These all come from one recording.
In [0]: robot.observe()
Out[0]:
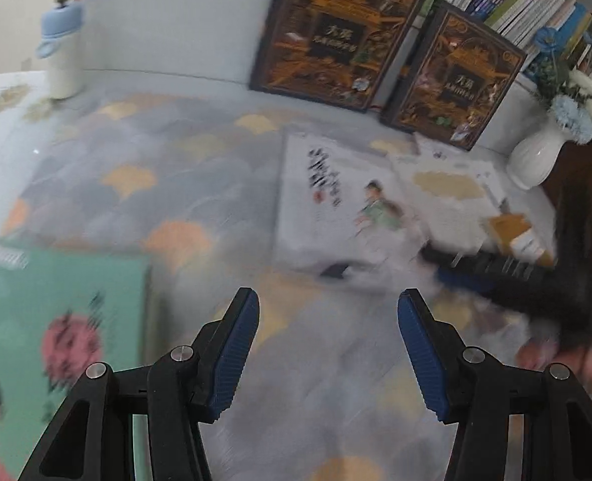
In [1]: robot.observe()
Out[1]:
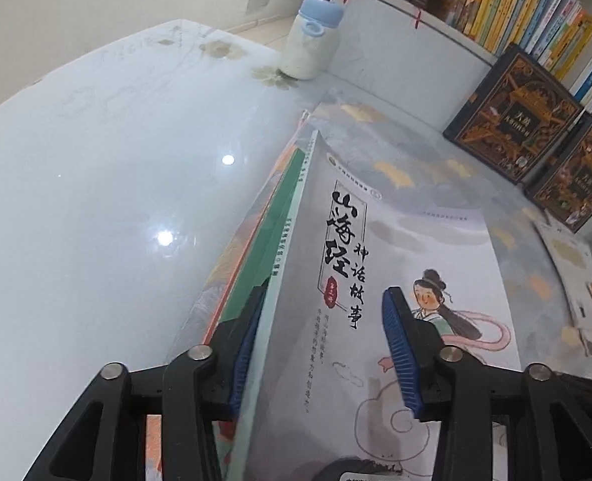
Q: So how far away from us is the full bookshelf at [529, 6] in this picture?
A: Around 12.0 in.
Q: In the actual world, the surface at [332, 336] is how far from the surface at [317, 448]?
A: I get 2.0 in.
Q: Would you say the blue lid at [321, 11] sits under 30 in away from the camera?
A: Yes
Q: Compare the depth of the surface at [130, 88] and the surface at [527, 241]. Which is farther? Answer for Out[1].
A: The surface at [527, 241] sits farther back.
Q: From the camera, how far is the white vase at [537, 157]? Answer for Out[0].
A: About 17.5 in from the camera.
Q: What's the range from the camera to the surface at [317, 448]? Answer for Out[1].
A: 3.9 in, roughly.
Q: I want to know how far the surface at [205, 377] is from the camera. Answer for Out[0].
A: Somewhere near 3.0 in.
